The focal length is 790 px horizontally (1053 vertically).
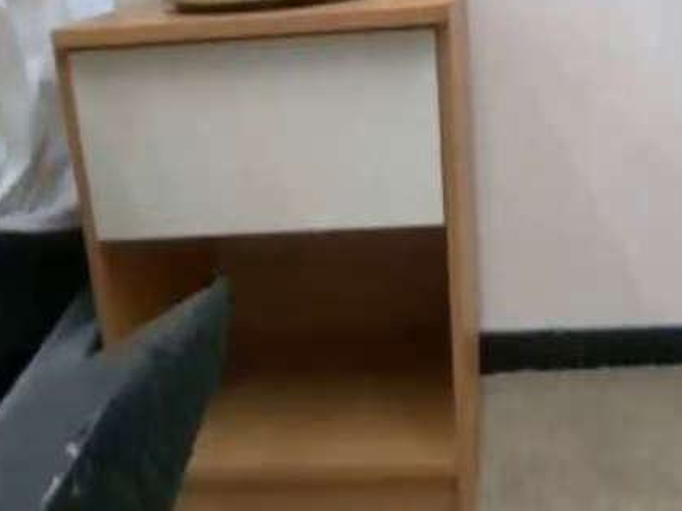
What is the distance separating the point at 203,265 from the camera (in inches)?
43.03

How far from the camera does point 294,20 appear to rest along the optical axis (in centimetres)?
77.3

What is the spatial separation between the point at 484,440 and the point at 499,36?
414mm

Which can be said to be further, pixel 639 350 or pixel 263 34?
pixel 639 350

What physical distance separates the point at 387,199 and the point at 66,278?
0.385 meters

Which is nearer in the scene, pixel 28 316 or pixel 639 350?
pixel 28 316

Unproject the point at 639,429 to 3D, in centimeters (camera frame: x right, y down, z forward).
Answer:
(39.8, 17.3, 98.7)

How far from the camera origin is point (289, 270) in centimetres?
117.1

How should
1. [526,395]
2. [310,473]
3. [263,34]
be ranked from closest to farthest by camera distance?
[263,34], [310,473], [526,395]

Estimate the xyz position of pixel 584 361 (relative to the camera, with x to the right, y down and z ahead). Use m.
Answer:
(0.368, 0.119, 1.133)

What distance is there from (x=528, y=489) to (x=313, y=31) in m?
0.473

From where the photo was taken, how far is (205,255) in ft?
3.622

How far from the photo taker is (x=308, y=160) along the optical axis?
2.646ft

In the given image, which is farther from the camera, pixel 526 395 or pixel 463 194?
pixel 526 395

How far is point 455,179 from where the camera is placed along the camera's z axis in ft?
2.600

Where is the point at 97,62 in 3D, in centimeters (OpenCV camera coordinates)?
(-23.3, -14.1, 82.7)

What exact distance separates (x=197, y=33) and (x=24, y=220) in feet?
0.771

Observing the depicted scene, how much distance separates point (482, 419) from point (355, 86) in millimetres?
442

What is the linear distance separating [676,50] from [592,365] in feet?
1.182

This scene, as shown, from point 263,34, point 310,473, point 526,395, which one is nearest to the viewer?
point 263,34

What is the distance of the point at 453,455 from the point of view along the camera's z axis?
880 mm

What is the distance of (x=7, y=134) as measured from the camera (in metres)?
0.724

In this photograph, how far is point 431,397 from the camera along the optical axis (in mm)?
986
